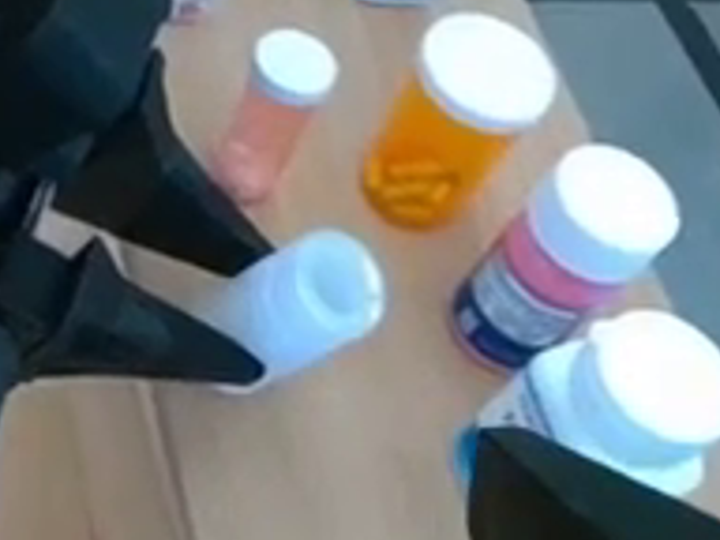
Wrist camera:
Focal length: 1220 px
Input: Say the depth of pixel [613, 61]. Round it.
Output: Its depth is about 203 centimetres.
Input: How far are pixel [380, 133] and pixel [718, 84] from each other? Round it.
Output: Best guess: 175 centimetres.
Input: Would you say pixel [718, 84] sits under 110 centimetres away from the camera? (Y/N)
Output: N.
